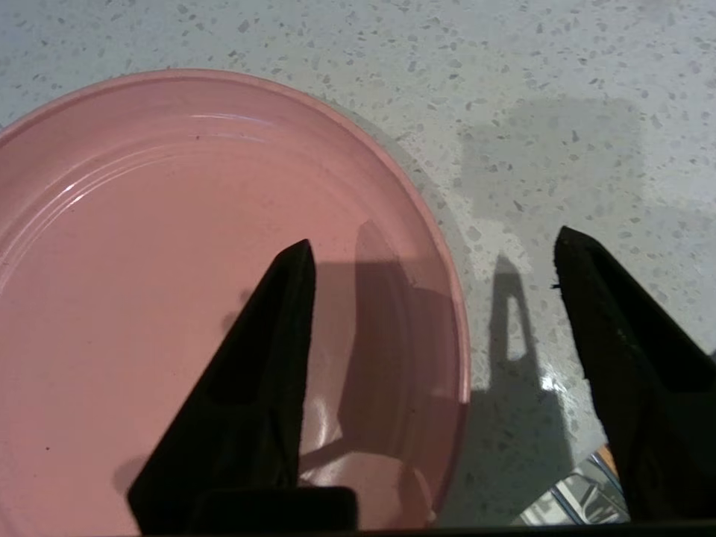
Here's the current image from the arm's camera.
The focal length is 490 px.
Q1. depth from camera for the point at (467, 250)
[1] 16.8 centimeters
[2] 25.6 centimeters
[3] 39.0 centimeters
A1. 1

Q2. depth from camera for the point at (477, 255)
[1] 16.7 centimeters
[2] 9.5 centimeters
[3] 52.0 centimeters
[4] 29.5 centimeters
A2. 1

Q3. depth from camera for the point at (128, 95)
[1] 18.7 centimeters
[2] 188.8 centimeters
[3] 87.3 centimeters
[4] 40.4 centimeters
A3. 1

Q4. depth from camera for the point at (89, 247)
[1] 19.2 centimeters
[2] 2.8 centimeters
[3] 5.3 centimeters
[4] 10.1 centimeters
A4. 1

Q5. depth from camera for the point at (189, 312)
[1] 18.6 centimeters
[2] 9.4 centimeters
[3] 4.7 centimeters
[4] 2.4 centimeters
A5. 1

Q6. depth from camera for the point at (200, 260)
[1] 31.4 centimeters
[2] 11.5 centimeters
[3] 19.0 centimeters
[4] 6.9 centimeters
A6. 3

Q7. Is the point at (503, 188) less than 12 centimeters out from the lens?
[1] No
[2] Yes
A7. 1

